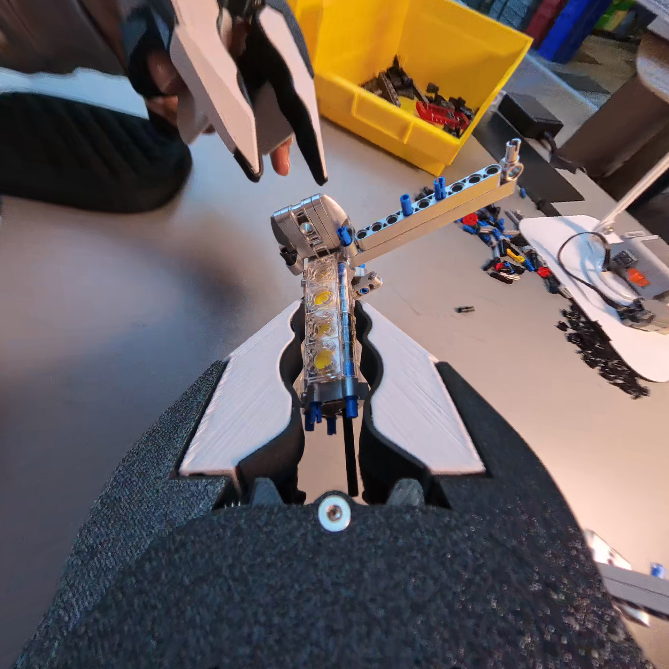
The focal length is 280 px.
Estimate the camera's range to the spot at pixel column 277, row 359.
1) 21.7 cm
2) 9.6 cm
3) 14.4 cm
2)

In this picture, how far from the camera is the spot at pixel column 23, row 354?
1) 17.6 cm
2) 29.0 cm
1)

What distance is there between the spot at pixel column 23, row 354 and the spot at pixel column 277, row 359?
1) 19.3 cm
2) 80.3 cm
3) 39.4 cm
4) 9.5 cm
1)

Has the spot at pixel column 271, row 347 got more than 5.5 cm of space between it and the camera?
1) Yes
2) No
1)

